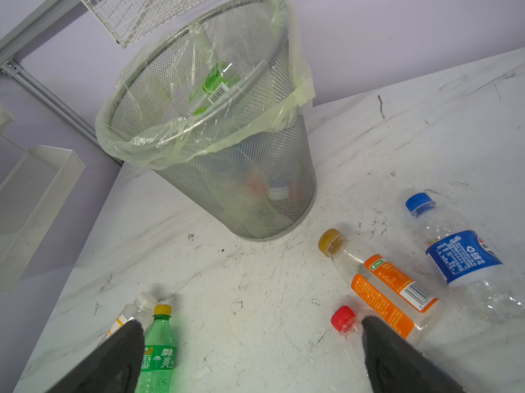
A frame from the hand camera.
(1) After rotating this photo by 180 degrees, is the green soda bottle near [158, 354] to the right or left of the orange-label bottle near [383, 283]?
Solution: Right
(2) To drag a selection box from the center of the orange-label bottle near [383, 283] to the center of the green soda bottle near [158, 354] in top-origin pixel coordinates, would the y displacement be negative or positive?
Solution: Positive
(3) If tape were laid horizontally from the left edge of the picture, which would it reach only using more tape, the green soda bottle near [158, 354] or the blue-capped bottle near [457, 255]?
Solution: The blue-capped bottle
